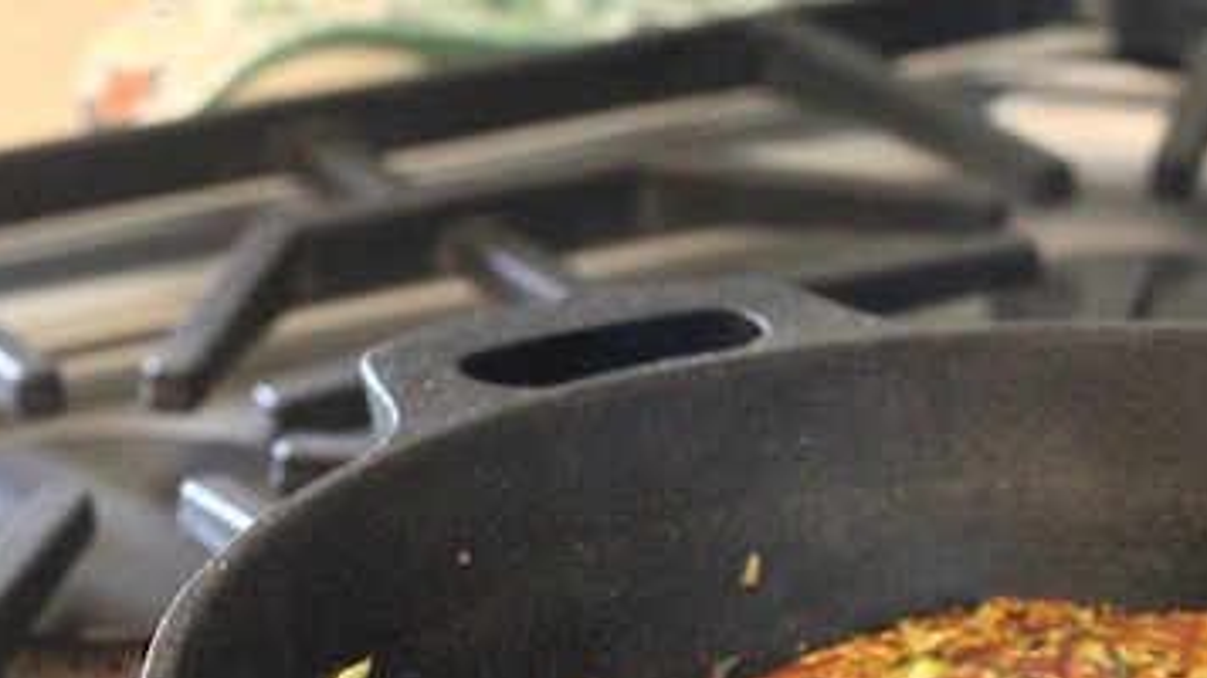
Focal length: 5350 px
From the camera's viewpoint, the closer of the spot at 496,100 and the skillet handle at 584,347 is the skillet handle at 584,347.
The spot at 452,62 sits 1126 mm from the camera.
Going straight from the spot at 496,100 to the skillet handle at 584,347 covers 233 mm.
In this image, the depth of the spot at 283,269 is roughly 997 mm.
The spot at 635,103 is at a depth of 1125 mm.
